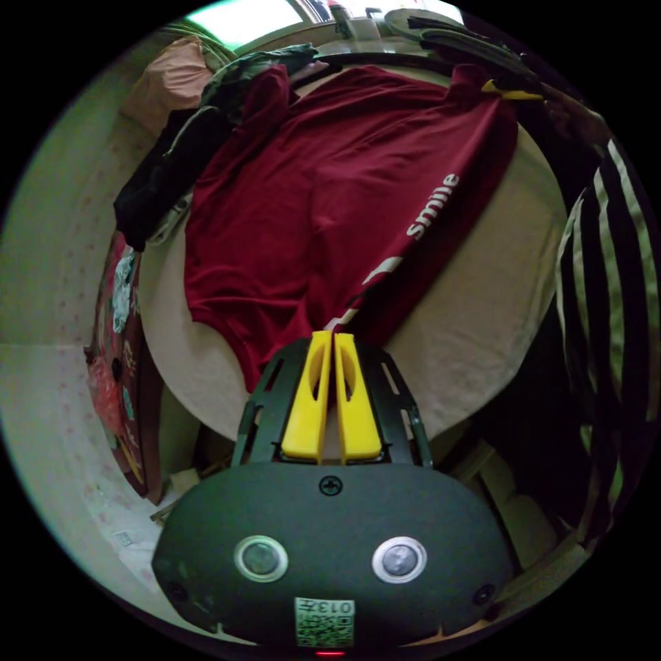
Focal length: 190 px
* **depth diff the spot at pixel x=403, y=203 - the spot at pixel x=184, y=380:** -135 mm
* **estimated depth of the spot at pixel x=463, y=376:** 191 mm
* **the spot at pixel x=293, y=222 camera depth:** 254 mm
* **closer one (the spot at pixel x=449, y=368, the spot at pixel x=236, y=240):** the spot at pixel x=449, y=368
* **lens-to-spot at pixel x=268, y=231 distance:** 265 mm
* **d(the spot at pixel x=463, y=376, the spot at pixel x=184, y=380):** 495 mm
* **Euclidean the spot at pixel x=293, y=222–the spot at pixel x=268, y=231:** 44 mm
